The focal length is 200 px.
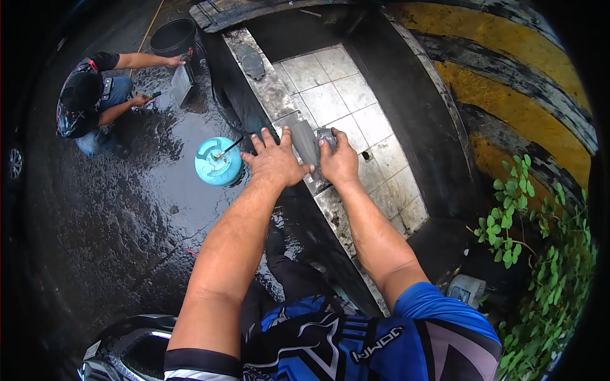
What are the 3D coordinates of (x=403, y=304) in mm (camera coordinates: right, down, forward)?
(147, 159, 238)

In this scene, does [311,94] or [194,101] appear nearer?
[311,94]

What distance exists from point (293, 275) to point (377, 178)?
628 millimetres

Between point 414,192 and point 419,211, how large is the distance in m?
0.128

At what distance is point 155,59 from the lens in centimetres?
56.1

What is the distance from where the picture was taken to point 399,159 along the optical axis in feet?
3.283

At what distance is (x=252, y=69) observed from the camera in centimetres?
38.6

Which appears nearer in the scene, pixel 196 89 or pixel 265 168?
pixel 265 168

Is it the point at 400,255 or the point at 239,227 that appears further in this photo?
the point at 400,255

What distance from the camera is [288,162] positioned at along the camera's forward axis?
362 mm

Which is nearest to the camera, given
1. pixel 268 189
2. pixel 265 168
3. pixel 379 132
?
pixel 268 189

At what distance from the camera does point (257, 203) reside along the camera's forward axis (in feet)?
0.970

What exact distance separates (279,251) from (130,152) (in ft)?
4.125

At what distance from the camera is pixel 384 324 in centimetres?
21.9

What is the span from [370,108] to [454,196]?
2.126 feet

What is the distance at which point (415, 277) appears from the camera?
0.270 metres

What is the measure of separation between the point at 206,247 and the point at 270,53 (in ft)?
2.894

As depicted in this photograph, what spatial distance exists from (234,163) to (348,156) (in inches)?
24.40

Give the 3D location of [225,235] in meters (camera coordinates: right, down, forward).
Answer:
(-0.112, 0.051, 0.251)

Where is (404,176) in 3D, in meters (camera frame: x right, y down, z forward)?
(0.563, -0.129, 1.015)

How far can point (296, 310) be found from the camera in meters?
0.506

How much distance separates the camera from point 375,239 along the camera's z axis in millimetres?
348

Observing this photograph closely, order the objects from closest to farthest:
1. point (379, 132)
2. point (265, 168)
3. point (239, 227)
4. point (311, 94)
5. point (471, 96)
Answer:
1. point (239, 227)
2. point (265, 168)
3. point (471, 96)
4. point (311, 94)
5. point (379, 132)
